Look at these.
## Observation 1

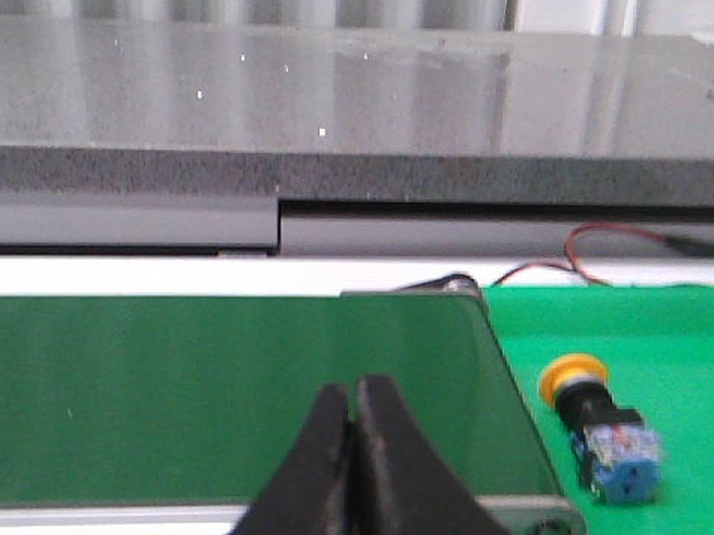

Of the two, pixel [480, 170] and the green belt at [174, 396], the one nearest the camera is the green belt at [174, 396].
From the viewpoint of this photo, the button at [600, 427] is 35.9 centimetres away.
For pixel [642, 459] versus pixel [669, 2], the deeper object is pixel [669, 2].
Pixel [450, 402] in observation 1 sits 31.7 centimetres from the camera.
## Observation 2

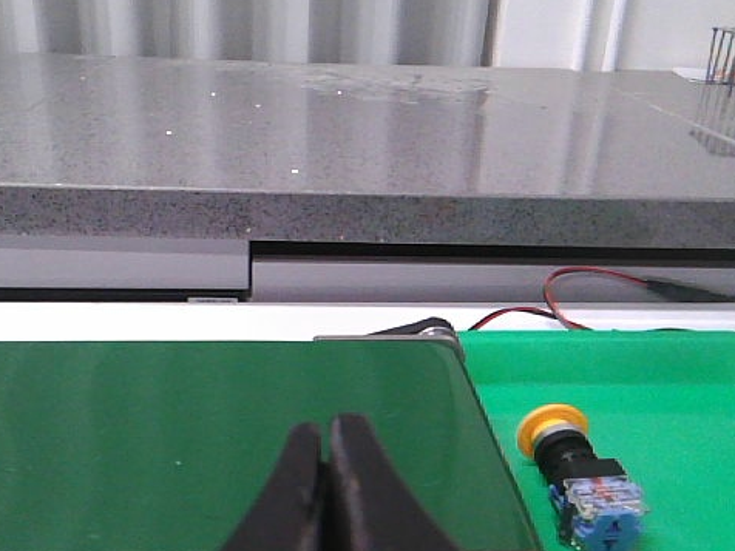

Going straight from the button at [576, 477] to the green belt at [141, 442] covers 19.8 centimetres.
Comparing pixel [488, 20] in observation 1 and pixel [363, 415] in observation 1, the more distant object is pixel [488, 20] in observation 1.
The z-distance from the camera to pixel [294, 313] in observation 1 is 37.6 centimetres.
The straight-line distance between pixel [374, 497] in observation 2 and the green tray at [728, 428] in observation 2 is 43.0 centimetres.
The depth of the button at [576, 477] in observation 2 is 36.1 centimetres.
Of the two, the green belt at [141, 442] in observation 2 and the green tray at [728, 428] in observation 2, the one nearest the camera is the green belt.
